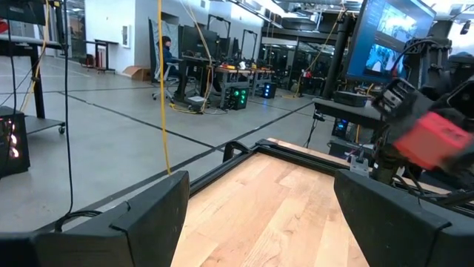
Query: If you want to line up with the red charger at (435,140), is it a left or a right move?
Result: Right!
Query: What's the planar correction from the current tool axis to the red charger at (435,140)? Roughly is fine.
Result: Shift 23 centimetres to the right and 5 centimetres down.
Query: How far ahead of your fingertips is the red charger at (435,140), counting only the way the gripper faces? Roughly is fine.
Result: Still 18 centimetres.
